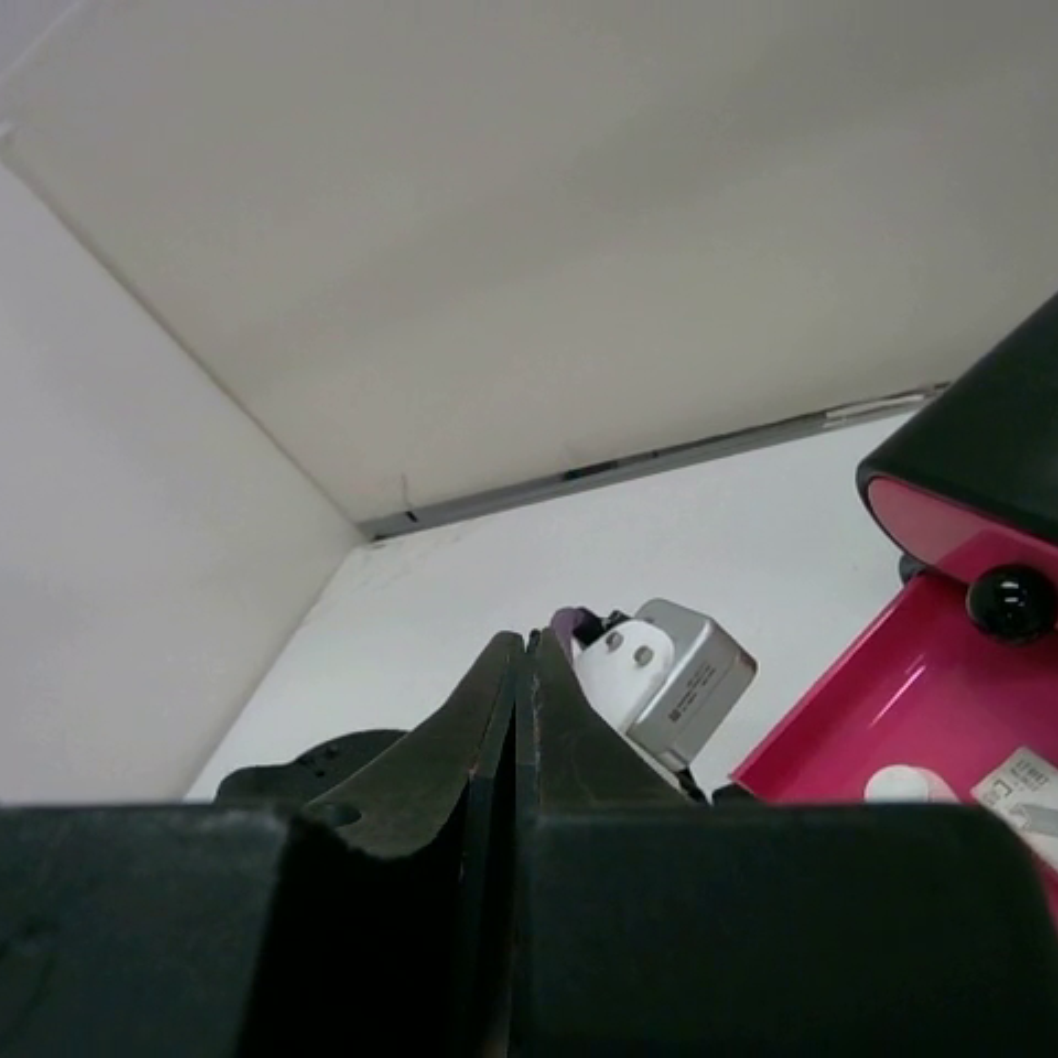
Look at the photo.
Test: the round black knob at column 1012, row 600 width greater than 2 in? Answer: nope
